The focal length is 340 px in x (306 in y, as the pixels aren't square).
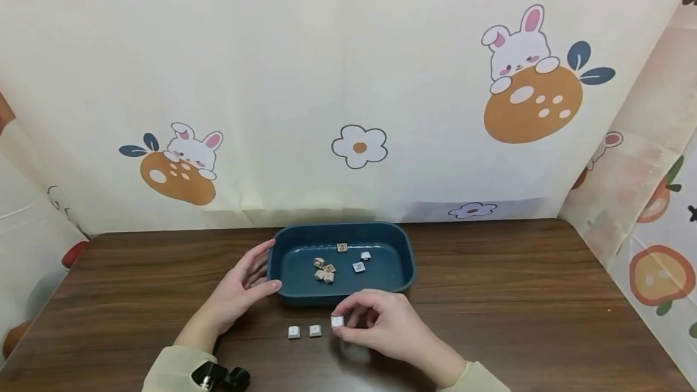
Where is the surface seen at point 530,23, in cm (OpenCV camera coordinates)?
(22.4, -23.5, 43.0)

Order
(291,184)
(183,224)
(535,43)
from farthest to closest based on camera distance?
(183,224) > (291,184) > (535,43)

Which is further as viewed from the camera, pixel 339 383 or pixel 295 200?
pixel 295 200

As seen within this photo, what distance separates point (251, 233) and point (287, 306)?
20.0 cm

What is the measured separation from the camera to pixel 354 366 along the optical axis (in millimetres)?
499

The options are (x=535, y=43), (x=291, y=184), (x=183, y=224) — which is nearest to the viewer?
(x=535, y=43)

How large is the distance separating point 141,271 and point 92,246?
5.62 inches

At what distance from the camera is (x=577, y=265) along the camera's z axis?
0.644 metres

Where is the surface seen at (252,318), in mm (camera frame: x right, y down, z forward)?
(-158, 223, 552)

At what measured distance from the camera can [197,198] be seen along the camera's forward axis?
615 millimetres

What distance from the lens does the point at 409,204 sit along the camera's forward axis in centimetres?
64.8

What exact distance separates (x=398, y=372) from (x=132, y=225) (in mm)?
583

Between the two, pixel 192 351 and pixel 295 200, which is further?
pixel 295 200

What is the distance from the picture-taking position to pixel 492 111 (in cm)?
50.7

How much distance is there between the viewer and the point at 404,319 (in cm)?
43.0

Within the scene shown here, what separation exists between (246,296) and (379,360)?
226 mm

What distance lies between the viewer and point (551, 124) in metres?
0.527

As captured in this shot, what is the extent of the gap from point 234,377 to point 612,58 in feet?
2.258

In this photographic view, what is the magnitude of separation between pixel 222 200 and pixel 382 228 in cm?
30.3

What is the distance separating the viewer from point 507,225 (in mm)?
728

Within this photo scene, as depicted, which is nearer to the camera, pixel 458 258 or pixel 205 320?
pixel 205 320

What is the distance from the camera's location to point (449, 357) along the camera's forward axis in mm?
412

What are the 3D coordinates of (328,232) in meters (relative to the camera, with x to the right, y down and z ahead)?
(-0.039, 0.079, 0.651)
